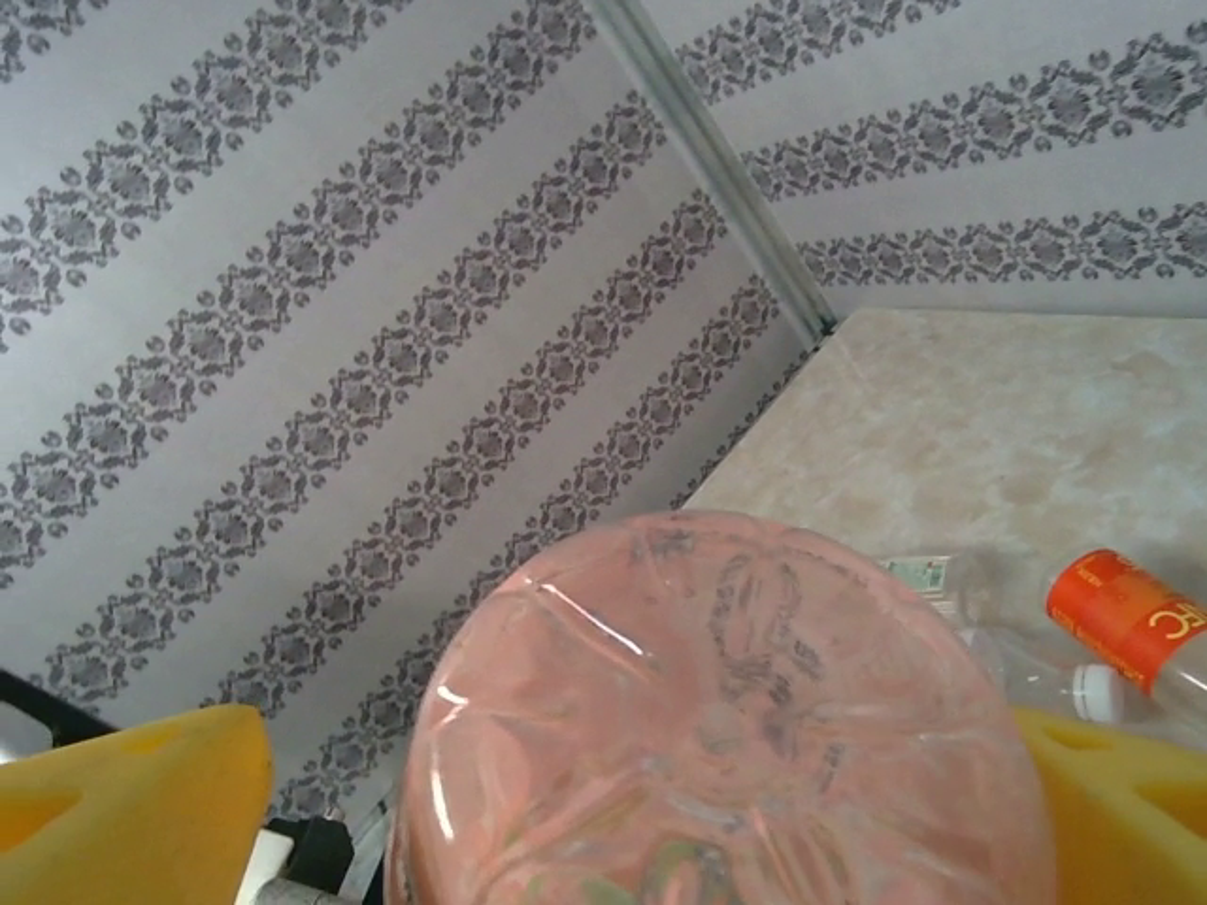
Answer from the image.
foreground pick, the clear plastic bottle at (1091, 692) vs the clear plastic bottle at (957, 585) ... the clear plastic bottle at (1091, 692)
